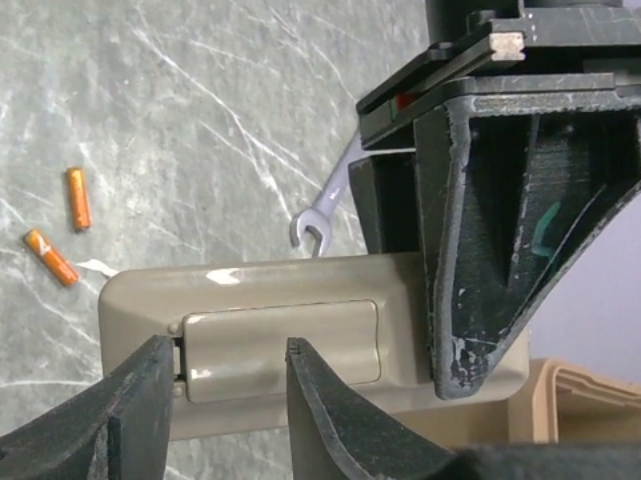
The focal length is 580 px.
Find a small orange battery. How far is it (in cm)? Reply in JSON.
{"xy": [49, 255], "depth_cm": 37.8}
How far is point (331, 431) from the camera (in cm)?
8.5
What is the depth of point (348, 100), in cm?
60.2
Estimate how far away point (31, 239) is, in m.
0.374
